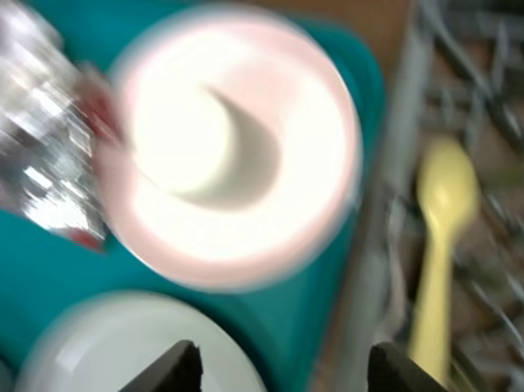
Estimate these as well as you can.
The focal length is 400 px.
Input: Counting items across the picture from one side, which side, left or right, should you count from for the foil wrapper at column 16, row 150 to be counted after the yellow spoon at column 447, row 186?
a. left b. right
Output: b
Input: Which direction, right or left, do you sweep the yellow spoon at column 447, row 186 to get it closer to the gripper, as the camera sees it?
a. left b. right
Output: a
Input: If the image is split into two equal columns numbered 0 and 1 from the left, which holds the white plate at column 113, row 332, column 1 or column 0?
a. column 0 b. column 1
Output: a
